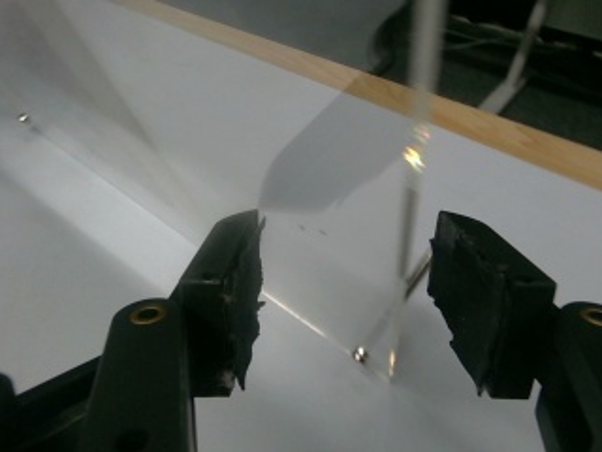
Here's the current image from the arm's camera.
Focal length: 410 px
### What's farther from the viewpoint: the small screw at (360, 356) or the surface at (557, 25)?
The surface at (557, 25).

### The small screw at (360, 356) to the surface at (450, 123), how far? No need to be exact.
25cm.

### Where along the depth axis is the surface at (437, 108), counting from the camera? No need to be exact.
37cm.

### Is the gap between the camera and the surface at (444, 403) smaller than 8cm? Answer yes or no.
No.

